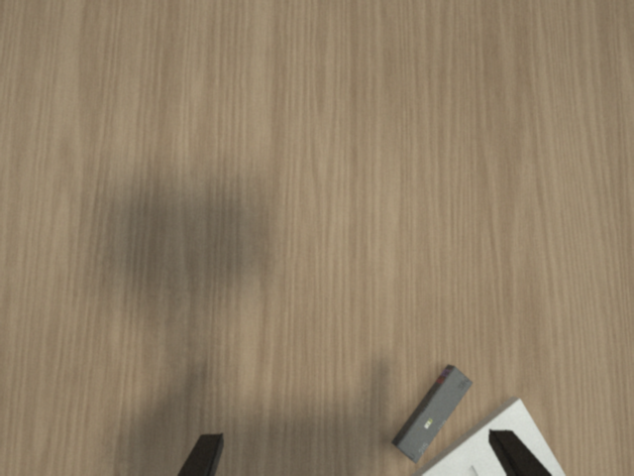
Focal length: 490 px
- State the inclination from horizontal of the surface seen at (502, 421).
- approximately 0°
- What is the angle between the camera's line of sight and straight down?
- approximately 15°
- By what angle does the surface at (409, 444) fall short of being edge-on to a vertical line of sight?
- approximately 90°
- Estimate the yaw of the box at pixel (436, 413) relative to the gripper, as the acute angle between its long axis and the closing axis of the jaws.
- approximately 48°
